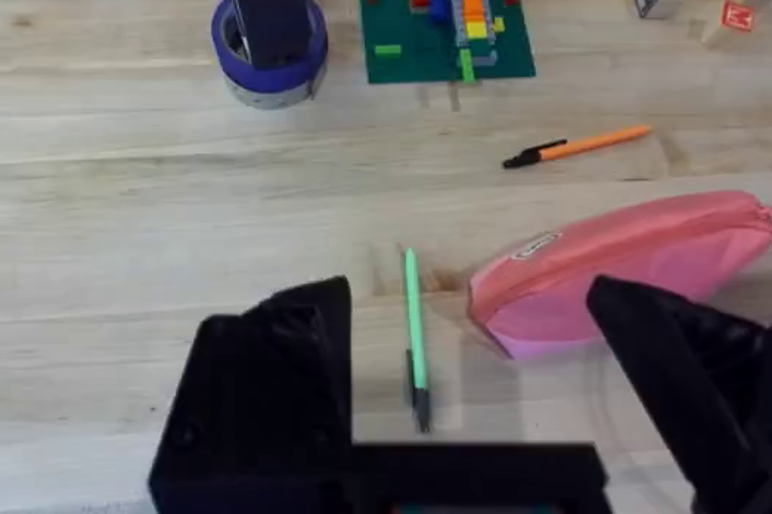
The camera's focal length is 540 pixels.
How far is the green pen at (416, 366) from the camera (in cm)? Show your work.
Real size: about 14.4 cm
Endpoints: (406, 250), (422, 431)
Apparent size = sqrt((422 - 406)^2 + (431 - 250)^2) = 182 px
Distance from the camera = focal length * real size / apparent size = 540 * 14.4 / 182 = 42.7 cm
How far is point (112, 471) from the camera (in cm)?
39.8
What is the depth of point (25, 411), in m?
0.407
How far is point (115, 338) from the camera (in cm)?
42.5
